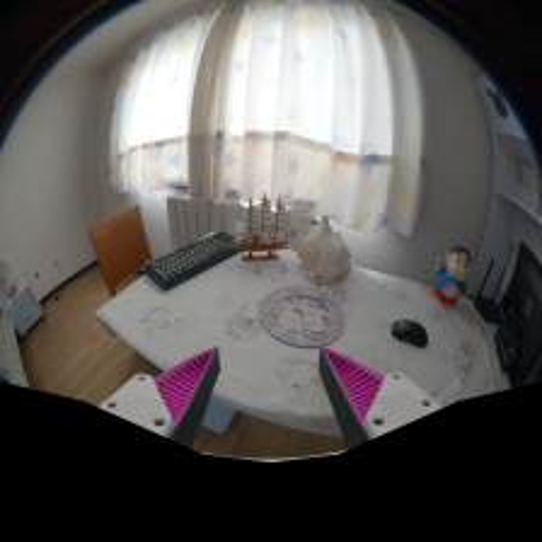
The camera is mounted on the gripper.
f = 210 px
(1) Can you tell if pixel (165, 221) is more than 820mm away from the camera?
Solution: yes
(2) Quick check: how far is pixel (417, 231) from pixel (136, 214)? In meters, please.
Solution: 1.428m or so.
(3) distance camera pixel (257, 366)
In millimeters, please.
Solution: That's 390mm.
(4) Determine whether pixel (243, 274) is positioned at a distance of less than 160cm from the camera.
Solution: yes
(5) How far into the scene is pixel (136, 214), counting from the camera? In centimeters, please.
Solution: About 95.0cm from the camera.
